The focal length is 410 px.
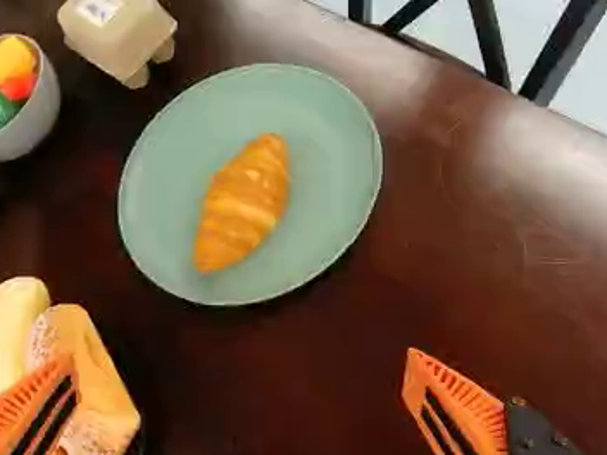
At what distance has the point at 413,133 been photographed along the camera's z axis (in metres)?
0.395

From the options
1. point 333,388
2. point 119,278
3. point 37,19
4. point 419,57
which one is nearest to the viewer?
point 333,388

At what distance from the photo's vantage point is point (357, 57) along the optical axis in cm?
44.3

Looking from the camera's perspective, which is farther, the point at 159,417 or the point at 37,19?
the point at 37,19

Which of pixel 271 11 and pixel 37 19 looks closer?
pixel 271 11

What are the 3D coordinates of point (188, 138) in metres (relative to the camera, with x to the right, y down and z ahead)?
(-0.122, -0.094, 0.429)

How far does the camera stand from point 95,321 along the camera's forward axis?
14.36 inches

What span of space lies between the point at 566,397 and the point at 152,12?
511 mm

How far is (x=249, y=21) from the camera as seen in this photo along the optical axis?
1.627 ft

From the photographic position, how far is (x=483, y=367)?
1.001ft

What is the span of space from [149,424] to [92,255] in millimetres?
183

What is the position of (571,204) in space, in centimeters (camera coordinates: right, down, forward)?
(20.0, -1.6, 34.6)

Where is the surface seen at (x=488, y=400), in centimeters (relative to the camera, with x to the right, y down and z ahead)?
(6.0, 5.7, 14.1)

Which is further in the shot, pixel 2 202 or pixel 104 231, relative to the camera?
pixel 2 202

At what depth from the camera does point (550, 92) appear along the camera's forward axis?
619 mm

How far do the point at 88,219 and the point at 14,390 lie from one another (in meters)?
0.325

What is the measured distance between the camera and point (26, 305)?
321 mm

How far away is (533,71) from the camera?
1.951 ft

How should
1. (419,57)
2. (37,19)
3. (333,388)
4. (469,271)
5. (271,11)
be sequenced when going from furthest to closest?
1. (37,19)
2. (271,11)
3. (419,57)
4. (469,271)
5. (333,388)

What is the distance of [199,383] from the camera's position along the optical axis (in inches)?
12.83

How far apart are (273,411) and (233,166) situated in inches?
8.13

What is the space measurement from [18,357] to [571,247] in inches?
17.57

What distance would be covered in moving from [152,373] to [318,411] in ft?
0.479
